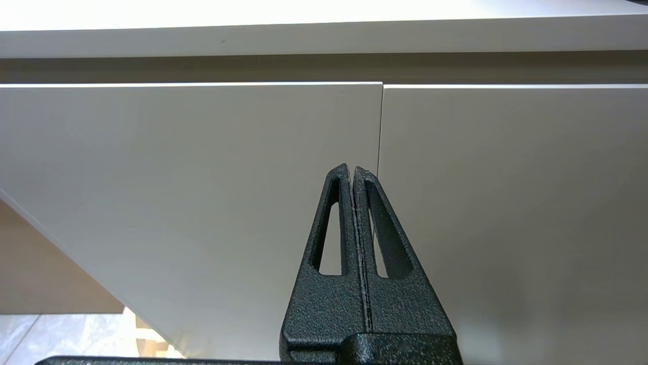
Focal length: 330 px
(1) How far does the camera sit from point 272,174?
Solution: 35.1 centimetres from the camera.
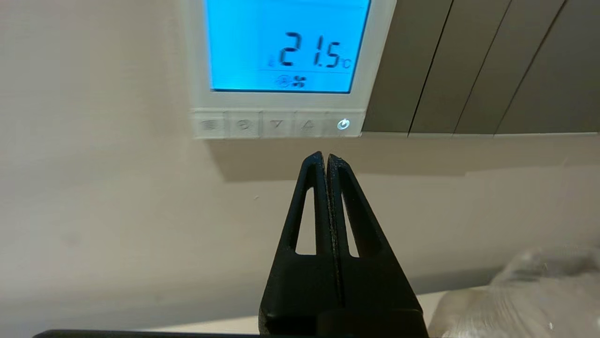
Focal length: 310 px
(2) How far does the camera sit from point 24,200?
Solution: 17.3 centimetres from the camera.
